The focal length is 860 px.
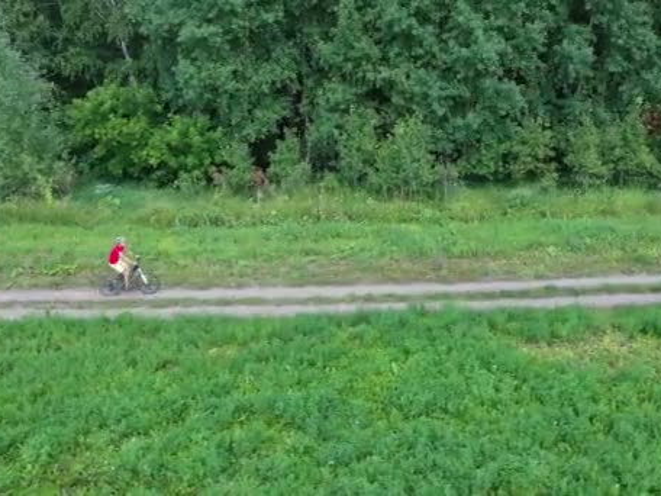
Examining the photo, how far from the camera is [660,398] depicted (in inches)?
507

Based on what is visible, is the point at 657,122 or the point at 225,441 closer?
the point at 225,441

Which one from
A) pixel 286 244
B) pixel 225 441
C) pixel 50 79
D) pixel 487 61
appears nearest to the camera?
pixel 225 441

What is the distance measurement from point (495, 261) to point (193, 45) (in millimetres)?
11733

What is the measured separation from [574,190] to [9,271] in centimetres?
1556

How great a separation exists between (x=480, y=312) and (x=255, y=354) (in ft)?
14.2

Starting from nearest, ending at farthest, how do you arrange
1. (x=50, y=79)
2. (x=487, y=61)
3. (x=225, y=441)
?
(x=225, y=441), (x=487, y=61), (x=50, y=79)

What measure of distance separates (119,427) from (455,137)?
16081mm

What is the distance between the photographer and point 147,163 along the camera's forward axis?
26.3 m

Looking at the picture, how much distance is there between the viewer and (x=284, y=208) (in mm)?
22625

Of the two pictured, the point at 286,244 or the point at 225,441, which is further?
the point at 286,244

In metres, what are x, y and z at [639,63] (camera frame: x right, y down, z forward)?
(9.44, -5.64, 26.16)

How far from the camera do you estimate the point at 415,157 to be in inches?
953

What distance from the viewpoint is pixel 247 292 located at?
56.7 feet

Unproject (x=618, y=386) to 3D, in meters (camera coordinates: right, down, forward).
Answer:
(4.46, 2.14, 13.28)

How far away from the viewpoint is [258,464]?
11.4 meters

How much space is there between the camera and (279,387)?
1317cm

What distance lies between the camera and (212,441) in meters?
11.9

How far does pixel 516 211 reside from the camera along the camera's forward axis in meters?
22.7

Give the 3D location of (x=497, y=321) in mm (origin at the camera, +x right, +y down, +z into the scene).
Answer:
(2986, 1306, 15297)

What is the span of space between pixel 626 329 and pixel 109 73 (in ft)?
69.8

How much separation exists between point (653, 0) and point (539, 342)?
51.2ft

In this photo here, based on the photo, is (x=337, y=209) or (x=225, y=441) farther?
(x=337, y=209)
